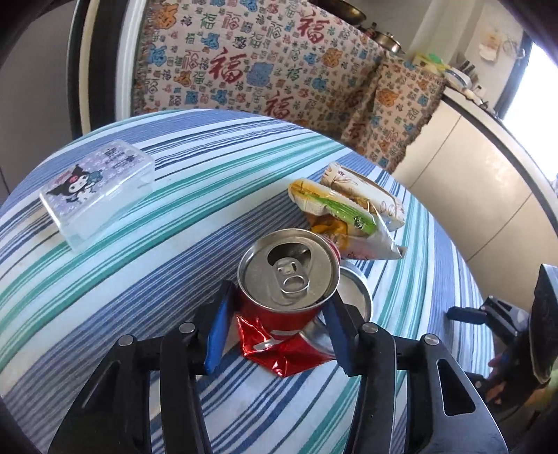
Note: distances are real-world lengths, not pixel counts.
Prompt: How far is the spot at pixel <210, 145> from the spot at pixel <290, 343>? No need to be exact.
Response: Estimated: 211 millimetres.

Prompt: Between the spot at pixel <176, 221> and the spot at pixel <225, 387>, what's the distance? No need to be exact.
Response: About 114 millimetres, straight-line.

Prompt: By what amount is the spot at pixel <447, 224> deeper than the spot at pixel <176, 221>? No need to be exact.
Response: By about 496 millimetres.

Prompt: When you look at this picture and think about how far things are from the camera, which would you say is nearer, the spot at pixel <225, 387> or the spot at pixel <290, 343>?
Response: The nearer one is the spot at pixel <225, 387>.

